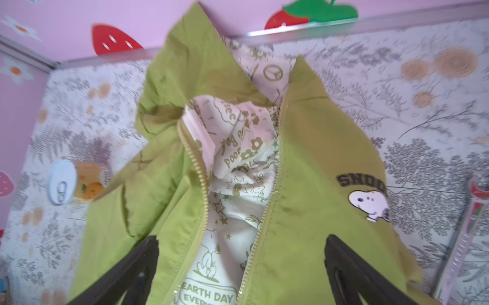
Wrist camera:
The small printed can is located 33.4 centimetres from the end effector's fingertips.
The pale zipper teeth seen at (202, 177) lies ahead of the gripper tips, along the gripper axis, by 7.3 centimetres.
Relative to the gripper, the pale zipper teeth seen at (202, 177) is on the left.
